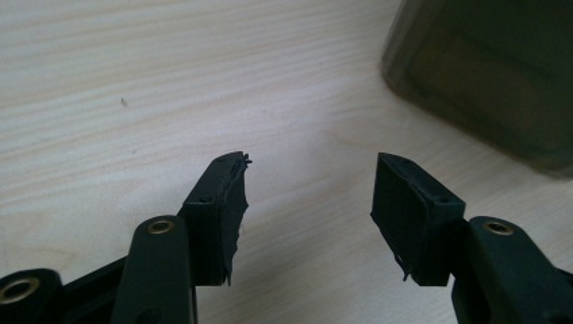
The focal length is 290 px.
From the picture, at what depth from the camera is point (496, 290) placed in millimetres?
50

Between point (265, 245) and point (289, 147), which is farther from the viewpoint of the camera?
point (289, 147)

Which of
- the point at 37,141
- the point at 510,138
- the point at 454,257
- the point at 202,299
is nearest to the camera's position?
the point at 454,257

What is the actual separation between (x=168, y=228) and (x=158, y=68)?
0.119 meters

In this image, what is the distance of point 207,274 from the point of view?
75 mm

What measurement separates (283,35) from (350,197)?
0.346 ft

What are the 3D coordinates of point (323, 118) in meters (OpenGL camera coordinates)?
(0.019, 0.023, -0.153)

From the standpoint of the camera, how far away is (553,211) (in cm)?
14.3

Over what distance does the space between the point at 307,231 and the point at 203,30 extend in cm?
13.0

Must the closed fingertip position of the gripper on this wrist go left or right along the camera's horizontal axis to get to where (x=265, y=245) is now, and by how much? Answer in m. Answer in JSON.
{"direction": "left", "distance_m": 0.018}

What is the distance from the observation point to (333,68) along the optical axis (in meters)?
0.169

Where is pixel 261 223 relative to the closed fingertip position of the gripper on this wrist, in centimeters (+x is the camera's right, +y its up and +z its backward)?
(-2.0, -1.9, -1.4)

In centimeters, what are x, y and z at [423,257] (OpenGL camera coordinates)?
(3.3, -2.3, -7.1)

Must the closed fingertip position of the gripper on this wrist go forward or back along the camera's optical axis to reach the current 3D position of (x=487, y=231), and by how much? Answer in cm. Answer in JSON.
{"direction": "back", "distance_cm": 4.9}

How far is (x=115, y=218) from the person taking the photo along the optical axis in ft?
0.403

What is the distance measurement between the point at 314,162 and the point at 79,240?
0.105m

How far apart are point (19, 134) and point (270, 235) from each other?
0.409ft

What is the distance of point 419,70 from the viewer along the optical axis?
0.155m

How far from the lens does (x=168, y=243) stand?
62 mm

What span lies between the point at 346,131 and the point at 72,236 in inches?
5.15

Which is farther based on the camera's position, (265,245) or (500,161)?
(500,161)

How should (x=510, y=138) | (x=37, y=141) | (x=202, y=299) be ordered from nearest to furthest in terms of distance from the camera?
1. (x=202, y=299)
2. (x=37, y=141)
3. (x=510, y=138)

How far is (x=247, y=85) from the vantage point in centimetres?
15.8

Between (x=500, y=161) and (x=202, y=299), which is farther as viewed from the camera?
(x=500, y=161)

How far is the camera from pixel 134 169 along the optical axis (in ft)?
0.435

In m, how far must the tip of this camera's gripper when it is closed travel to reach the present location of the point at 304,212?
0.024

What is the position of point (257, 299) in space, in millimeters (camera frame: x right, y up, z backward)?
(-11, -54, -115)
